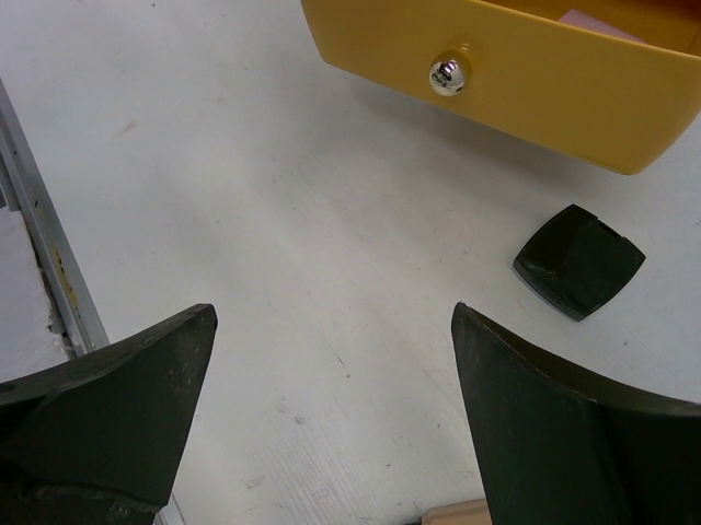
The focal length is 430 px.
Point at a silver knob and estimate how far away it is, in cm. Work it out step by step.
Location: (446, 77)
Edge pixels: (429, 77), (466, 77)
Apparent size = 466 - 429 = 37 px
True size ~ 1.9 cm
Distance from the camera = focal length * true size / apparent size = 430 * 1.9 / 37 = 22.1 cm
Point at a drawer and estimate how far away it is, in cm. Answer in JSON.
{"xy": [597, 97], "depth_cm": 20.4}
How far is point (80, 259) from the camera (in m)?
0.40
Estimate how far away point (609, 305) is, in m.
0.30
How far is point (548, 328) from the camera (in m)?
0.30
